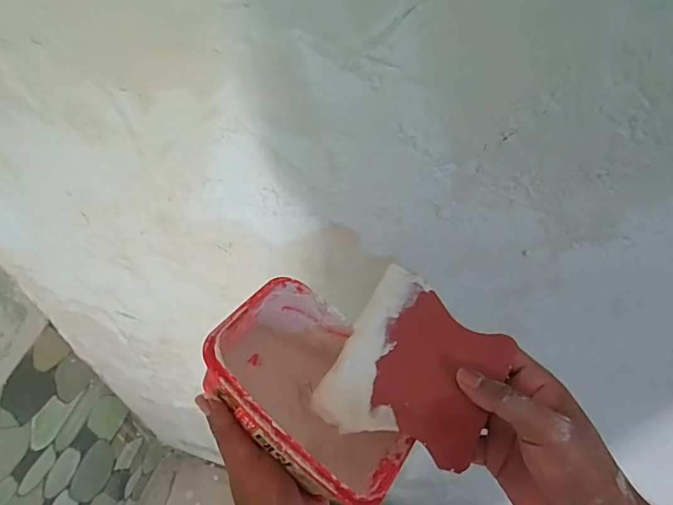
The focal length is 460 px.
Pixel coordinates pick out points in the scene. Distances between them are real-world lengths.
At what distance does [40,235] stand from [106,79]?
0.37m

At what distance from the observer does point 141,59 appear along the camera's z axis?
14.45 inches

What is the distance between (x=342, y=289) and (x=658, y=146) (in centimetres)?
32.5

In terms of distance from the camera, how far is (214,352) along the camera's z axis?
0.30 metres

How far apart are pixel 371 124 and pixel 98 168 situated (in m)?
0.32

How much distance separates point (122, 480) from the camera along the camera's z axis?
4.774 feet

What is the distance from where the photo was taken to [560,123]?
1.005 ft

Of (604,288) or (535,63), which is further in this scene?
(604,288)

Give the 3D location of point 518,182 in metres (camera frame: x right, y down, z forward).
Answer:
(0.142, -0.055, 0.355)

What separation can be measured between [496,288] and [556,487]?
0.726 ft

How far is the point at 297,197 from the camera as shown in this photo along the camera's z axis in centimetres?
43.7

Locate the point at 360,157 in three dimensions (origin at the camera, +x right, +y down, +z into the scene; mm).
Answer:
(20, -79, 378)

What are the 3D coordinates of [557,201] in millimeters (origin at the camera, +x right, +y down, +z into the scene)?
(173, -40, 357)

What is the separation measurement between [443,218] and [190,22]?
25.2 cm

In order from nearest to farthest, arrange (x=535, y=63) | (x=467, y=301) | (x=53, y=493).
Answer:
(x=535, y=63) < (x=467, y=301) < (x=53, y=493)

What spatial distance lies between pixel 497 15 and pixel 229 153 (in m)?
0.25

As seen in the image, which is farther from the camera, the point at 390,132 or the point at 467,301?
the point at 467,301

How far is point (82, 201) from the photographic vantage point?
55.8cm

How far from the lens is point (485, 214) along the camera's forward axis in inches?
15.21

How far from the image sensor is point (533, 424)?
0.27 meters

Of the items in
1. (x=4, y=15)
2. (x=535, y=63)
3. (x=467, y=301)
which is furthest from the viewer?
(x=467, y=301)

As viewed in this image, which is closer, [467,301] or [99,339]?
[467,301]

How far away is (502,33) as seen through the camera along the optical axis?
27.1 centimetres
